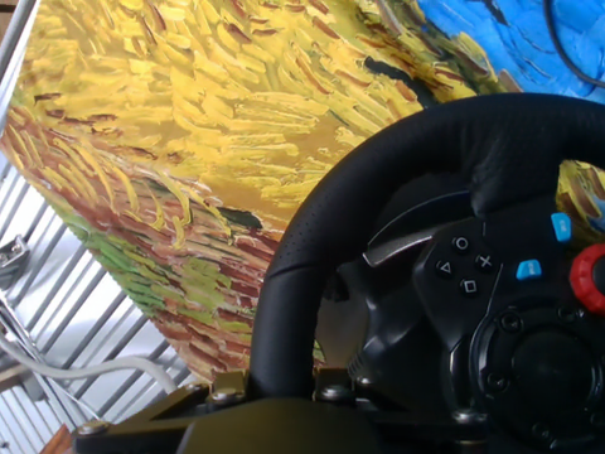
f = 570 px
1. How far apart are the surface at (100, 290) and the surface at (308, 158) in real space, point to point?
About 34.1 centimeters, straight-line.
2. How far apart are the surface at (219, 334) and the surface at (195, 98) in real space, point to point?
About 24.1 centimeters, straight-line.
3. How far apart are the surface at (201, 61) and the surface at (24, 291) in real space, point to point?
About 44.0 centimeters, straight-line.
4. At what distance from the camera does the surface at (219, 334) appear?
Somewhere near 59.5 centimeters.
5. Estimate how far from the lens the surface at (195, 98) is.
It's roughly 54.2 centimeters from the lens.
6. Which one's nearer, the surface at (24, 291) or the surface at (308, 158)?
That would be the surface at (308, 158).
7. For this image, is the camera closer to the surface at (100, 290) or not, when compared with the surface at (201, 61)? Return a boolean.
False
8. I want to know how far the surface at (522, 30) is from the camera.
I'd say 38.4 centimeters.
